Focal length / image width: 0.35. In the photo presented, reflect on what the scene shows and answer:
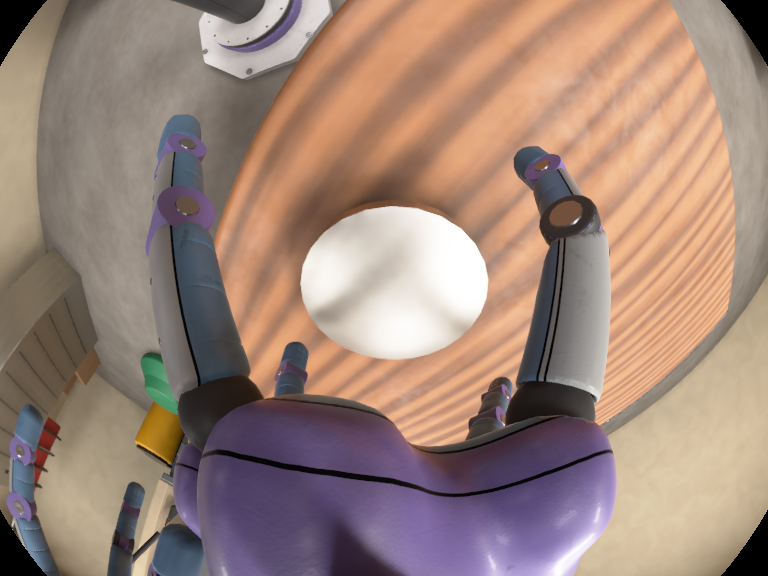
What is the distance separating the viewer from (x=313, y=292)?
0.219 metres

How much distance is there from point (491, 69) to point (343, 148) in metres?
0.129

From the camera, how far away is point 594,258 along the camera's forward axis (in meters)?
0.058

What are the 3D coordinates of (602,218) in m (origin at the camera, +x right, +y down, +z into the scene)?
(0.217, -0.069, 0.197)

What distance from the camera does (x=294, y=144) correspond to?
178 mm

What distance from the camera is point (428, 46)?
0.132m

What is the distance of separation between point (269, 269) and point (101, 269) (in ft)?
7.300

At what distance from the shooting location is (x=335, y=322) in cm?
23.4

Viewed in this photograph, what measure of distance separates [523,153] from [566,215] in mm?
64

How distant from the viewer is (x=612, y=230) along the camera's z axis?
202mm

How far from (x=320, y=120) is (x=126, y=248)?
1814mm

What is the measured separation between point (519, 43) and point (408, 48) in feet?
0.281

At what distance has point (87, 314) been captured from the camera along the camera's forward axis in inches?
57.61

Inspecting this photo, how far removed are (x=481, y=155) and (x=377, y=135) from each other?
0.080m

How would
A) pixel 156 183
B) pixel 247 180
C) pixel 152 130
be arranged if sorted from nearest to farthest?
1. pixel 156 183
2. pixel 247 180
3. pixel 152 130

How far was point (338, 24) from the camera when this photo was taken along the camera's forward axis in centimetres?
12.2

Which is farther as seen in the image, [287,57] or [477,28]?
[287,57]

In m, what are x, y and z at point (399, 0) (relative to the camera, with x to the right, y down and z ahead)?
(0.011, -0.202, 0.109)

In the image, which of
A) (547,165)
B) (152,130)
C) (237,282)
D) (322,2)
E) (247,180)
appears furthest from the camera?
(152,130)

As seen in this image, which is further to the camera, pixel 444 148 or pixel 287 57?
pixel 287 57

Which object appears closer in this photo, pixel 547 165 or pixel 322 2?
pixel 547 165

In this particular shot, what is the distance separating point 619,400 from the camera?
0.429 metres

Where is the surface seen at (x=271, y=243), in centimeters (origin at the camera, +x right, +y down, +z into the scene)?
(-10.3, -4.1, 22.9)
